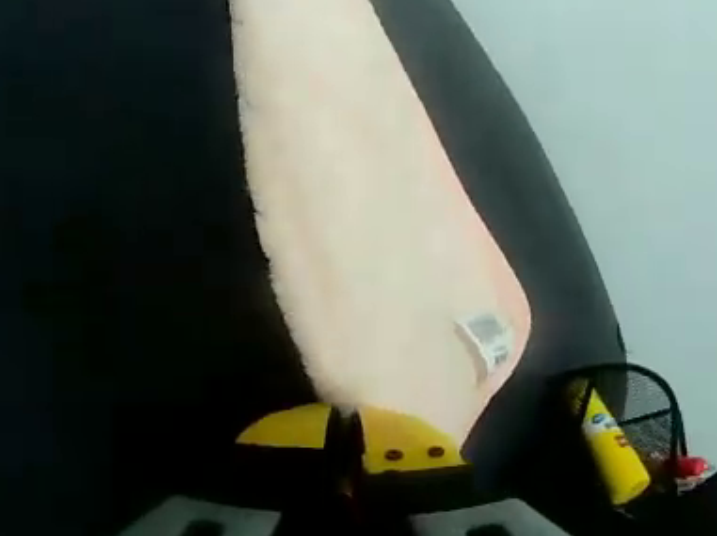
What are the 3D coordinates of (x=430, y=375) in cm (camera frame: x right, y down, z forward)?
(2.8, 4.2, 14.9)

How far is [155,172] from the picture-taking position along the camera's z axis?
12.9cm

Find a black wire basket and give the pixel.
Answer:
(655, 467)

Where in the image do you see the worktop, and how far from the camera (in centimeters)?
(34, 222), 9.4 centimeters

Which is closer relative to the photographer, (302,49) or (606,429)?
(302,49)

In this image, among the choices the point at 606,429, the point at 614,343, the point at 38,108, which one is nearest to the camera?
the point at 38,108

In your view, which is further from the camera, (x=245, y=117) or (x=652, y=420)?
(x=652, y=420)

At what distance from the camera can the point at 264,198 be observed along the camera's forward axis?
13.9 cm

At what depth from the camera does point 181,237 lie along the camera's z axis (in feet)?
0.428

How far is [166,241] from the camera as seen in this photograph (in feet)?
0.414

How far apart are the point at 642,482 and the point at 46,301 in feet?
1.020

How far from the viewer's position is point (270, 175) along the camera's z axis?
0.140m

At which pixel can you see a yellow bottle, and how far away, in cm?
(610, 450), 20.5 cm

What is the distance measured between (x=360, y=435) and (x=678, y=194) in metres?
0.531

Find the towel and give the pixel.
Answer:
(335,187)

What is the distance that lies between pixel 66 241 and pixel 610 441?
31.1cm

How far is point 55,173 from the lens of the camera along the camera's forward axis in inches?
4.01

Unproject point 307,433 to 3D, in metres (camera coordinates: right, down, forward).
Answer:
(-0.013, 0.042, 0.094)

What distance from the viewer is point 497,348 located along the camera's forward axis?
176mm

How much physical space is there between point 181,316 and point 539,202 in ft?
1.272

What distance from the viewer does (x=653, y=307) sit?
1.465ft
